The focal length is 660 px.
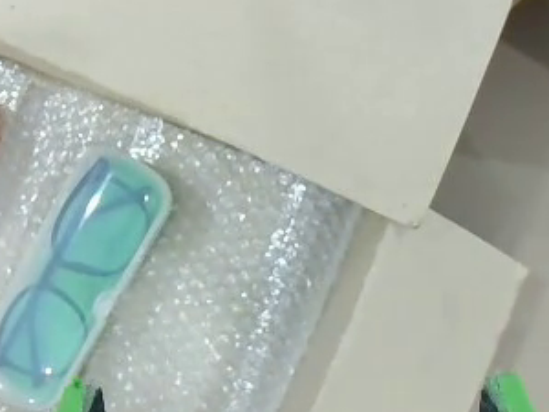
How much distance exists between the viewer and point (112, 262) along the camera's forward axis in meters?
0.369

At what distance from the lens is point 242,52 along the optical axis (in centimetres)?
30.2

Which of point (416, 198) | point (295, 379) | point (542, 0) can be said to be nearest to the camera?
point (416, 198)

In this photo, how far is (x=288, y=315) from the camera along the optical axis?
394mm

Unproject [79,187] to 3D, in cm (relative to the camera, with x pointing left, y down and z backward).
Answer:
(11.4, -1.1, -37.6)

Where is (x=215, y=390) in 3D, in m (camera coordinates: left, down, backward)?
(0.036, 0.112, -0.391)

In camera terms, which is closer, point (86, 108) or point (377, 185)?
point (377, 185)

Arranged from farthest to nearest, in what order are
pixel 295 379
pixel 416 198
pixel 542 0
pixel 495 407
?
1. pixel 542 0
2. pixel 295 379
3. pixel 416 198
4. pixel 495 407

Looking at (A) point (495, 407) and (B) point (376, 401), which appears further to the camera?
(B) point (376, 401)

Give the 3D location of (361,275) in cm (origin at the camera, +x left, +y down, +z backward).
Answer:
(-4.1, 3.3, -30.9)

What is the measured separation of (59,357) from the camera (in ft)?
1.213

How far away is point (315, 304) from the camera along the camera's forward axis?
39.4cm

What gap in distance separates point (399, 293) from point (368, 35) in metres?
0.121

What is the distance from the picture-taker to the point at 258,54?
0.302 meters

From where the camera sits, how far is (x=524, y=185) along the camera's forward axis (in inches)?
15.66

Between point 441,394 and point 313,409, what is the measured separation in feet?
0.271

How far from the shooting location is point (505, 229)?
397mm

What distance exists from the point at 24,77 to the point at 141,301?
6.32 inches

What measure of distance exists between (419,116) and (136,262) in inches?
7.06

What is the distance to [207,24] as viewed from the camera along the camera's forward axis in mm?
303

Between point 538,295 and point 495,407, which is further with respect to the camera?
point 538,295

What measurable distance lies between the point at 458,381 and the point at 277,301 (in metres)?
0.118

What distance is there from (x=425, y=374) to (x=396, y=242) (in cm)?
7.6
